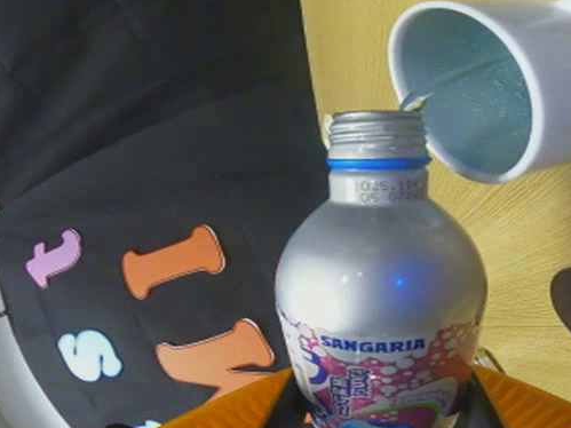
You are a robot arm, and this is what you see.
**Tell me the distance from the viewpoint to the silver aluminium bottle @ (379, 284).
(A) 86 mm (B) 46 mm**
(A) 86 mm

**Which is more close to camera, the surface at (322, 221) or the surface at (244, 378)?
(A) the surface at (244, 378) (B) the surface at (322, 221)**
(B) the surface at (322, 221)

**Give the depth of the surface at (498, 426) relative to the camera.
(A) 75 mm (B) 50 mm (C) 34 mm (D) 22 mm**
(A) 75 mm

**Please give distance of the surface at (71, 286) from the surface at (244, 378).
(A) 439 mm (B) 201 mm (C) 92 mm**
(A) 439 mm

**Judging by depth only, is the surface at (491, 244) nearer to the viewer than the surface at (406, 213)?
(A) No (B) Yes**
(A) No

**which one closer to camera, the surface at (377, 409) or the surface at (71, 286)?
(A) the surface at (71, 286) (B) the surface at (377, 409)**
(B) the surface at (377, 409)

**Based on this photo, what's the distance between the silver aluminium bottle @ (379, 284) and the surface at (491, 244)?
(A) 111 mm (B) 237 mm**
(B) 237 mm

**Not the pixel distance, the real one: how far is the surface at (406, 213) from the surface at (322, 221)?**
23 mm

